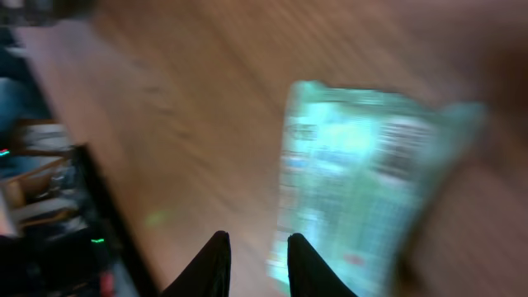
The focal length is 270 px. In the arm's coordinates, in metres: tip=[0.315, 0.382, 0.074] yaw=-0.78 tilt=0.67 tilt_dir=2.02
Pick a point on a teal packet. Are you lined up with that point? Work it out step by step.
Teal packet: at (373, 148)
Going straight down, the gripper lands at: (345, 182)
Error right in the picture ~ 0.014 m
Error up in the picture ~ 0.023 m
Picture right, in the arm's axes = (cos(yaw), sin(yaw)) = (cos(-0.78), sin(-0.78)) = (0.711, -0.703)
Picture up, in the arm's axes = (-sin(yaw), cos(yaw)) = (0.703, 0.711)
Move = error right * picture right + error up * picture up = 0.014 * (0.711, -0.703) + 0.023 * (0.703, 0.711) = (0.026, 0.007) m
Target = tip + move = (0.315, 0.382) + (0.026, 0.007) = (0.341, 0.389) m
Length of the move = sqrt(0.026**2 + 0.007**2) = 0.027 m
Lined up (within 0.02 m)? 0.027 >= 0.02, so no
